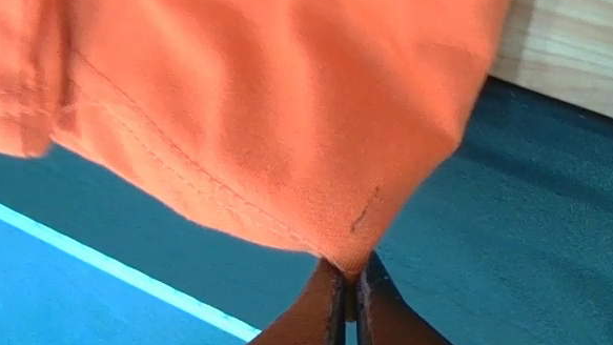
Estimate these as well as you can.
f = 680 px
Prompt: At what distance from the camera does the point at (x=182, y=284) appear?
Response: roughly 23.2 cm

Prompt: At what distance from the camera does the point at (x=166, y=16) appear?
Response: roughly 15.9 cm

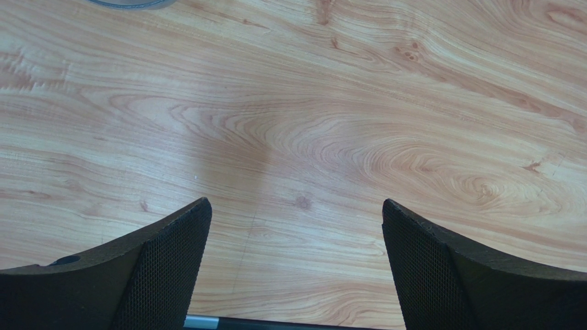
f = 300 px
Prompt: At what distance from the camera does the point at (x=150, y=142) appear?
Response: roughly 23.2 cm

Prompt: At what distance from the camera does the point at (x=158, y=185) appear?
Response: roughly 23.8 cm

